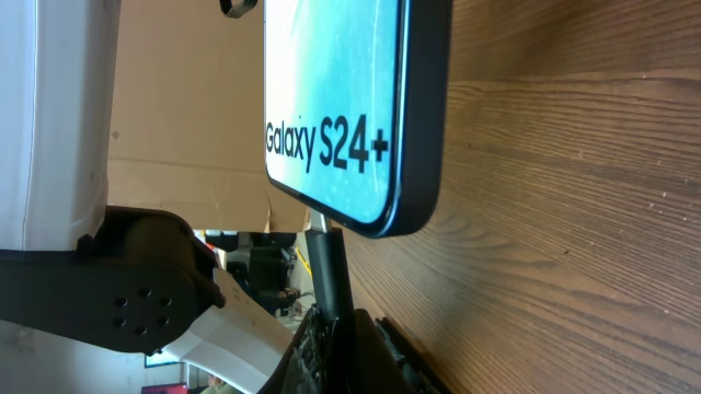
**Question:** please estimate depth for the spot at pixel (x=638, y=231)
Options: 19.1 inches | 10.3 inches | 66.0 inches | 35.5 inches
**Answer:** 10.3 inches

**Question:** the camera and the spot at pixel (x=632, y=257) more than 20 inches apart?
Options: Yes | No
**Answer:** No

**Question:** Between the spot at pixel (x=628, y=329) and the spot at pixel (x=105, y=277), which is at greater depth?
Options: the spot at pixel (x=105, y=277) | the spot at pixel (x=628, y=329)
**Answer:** the spot at pixel (x=628, y=329)

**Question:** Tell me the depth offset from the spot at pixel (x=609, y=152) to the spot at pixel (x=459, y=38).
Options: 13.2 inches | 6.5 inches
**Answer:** 6.5 inches

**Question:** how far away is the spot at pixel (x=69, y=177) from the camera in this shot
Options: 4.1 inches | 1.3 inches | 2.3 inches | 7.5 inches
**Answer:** 7.5 inches

